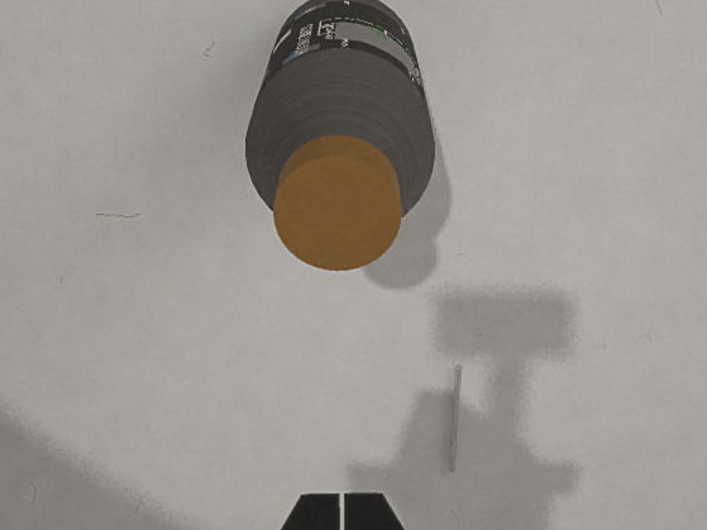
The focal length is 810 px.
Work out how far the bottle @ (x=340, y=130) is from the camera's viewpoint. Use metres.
The camera is 0.196 m from the bottle @ (x=340, y=130).
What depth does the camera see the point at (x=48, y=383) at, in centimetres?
It's roughly 36.7 cm from the lens.
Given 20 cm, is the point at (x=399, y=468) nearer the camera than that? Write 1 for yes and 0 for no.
0
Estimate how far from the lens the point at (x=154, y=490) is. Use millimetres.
The camera is 401 mm from the point at (x=154, y=490).
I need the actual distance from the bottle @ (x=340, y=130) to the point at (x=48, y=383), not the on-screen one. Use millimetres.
It comes to 235 mm.
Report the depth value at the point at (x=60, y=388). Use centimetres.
Somewhere near 36.9 cm.
